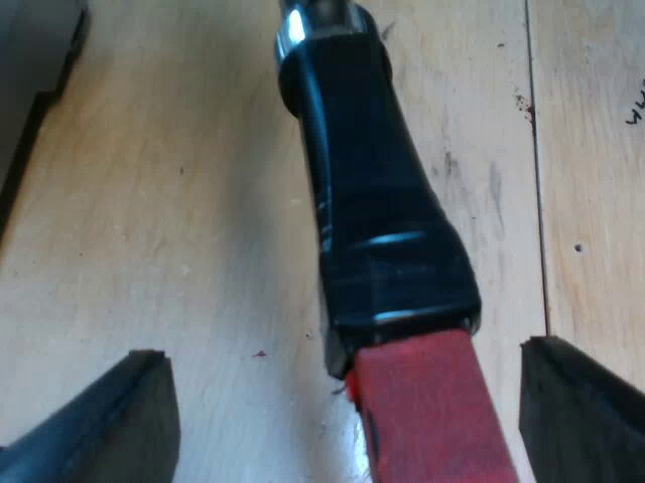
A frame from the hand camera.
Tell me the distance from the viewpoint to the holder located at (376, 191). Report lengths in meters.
It's roughly 0.116 m from the lens.
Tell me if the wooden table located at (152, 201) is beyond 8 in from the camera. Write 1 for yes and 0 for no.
1
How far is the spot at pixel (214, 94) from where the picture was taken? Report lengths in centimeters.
Looks like 32.5 cm.
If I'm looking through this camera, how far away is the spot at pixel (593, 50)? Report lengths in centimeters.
Approximately 34.0 cm.
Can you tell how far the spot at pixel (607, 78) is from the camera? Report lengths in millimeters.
330 mm or so.
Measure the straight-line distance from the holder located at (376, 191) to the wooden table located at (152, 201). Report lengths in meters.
It's about 0.202 m.
